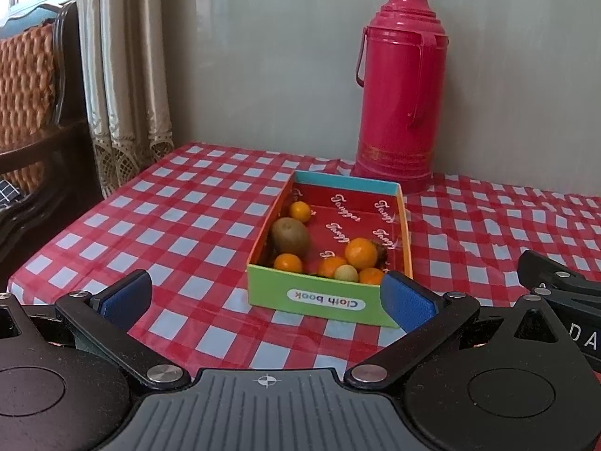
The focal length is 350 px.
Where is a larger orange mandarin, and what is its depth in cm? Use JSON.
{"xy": [360, 252], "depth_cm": 37.5}
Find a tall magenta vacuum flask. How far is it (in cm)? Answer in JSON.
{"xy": [399, 91], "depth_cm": 51.4}
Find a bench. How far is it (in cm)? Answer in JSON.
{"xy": [11, 92], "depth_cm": 82.0}
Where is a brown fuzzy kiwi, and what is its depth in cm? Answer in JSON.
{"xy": [291, 236], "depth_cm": 40.1}
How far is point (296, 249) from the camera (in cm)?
40.1
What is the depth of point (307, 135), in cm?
76.8
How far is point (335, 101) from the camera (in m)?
0.715
